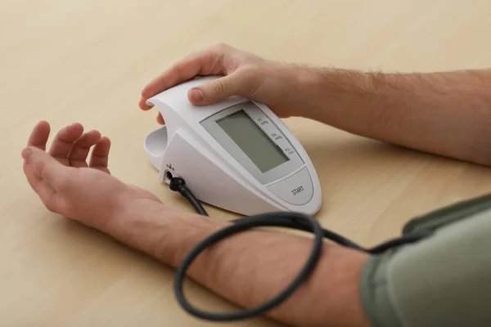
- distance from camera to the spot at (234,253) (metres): 0.78
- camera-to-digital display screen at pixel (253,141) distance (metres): 0.88
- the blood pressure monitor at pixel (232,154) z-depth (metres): 0.86
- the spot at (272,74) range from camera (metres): 0.92
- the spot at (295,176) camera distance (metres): 0.87
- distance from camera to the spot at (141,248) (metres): 0.83
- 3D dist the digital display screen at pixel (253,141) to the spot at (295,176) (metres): 0.05
